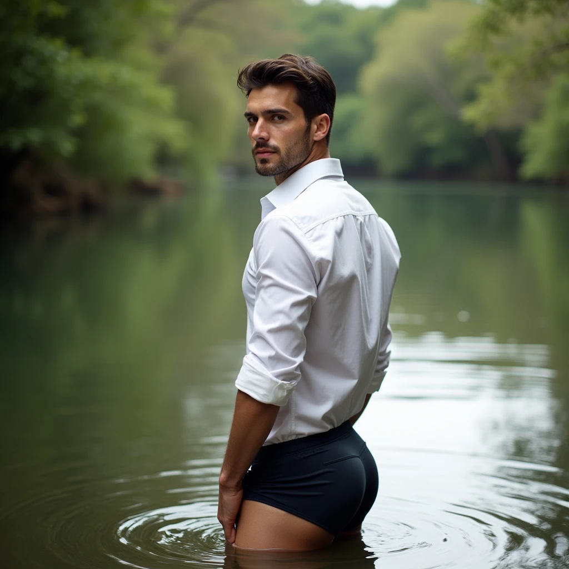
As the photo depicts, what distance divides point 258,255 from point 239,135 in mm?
51357

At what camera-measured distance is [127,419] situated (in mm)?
4688

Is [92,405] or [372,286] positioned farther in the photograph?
[92,405]

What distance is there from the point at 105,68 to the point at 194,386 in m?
12.0

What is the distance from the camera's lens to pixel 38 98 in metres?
16.2

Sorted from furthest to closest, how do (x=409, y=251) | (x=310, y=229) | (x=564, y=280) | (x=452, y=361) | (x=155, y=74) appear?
(x=155, y=74)
(x=409, y=251)
(x=564, y=280)
(x=452, y=361)
(x=310, y=229)

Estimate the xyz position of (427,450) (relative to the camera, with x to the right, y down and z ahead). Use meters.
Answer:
(0.63, 0.73, 4.07)

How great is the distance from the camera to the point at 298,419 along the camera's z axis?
2.26 m

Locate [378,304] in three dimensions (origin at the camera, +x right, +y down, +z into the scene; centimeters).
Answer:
(24, 5, 237)

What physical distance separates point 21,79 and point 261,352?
13469 mm

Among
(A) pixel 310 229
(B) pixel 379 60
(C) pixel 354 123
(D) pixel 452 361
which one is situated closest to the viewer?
(A) pixel 310 229

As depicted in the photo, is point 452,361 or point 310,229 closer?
point 310,229

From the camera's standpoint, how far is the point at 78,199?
78.9ft

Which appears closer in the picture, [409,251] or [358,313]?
[358,313]

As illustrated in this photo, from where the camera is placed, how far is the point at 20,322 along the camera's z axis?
768cm

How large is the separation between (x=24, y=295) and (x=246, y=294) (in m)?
7.26

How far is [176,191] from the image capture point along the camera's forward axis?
129ft

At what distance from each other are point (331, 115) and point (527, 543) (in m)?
1.48

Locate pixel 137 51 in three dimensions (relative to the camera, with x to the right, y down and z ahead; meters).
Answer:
(-4.23, -6.69, 26.66)

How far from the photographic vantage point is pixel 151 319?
779cm

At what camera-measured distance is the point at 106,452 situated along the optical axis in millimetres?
4059

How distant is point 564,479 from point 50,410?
263cm

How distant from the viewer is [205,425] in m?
4.54
